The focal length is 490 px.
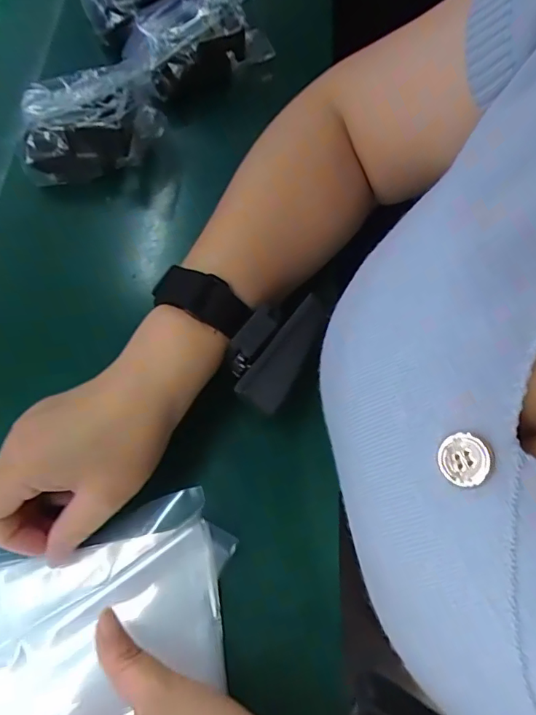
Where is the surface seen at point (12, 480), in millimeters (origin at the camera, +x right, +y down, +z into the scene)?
(-126, 60, 243)

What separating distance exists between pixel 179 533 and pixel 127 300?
0.423 meters

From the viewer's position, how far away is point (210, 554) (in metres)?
0.264

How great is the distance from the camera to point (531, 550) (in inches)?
5.79

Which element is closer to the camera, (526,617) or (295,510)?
(526,617)

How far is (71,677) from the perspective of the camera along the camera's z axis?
23.6 centimetres

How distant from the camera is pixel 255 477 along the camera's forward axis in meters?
0.298

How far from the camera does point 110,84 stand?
1.156ft

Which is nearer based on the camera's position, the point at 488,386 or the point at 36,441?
the point at 488,386

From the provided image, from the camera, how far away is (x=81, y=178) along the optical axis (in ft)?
1.256

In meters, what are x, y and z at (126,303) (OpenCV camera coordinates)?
(-0.182, -0.069, 0.635)

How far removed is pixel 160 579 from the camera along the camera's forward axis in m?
0.258

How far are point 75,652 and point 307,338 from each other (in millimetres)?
196

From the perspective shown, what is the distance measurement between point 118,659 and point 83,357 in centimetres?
53.3

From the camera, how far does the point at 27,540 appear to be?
0.259 metres

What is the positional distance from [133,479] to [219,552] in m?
0.061

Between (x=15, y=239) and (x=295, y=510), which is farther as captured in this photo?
(x=15, y=239)

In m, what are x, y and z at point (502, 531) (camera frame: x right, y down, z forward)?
(0.073, 0.054, 0.154)

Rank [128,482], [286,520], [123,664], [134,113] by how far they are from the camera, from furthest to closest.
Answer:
[134,113] > [286,520] > [128,482] > [123,664]

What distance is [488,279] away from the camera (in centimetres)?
17.5

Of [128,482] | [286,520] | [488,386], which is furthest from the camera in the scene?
[286,520]

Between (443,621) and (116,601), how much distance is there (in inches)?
6.46

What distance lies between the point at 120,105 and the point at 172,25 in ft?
0.275
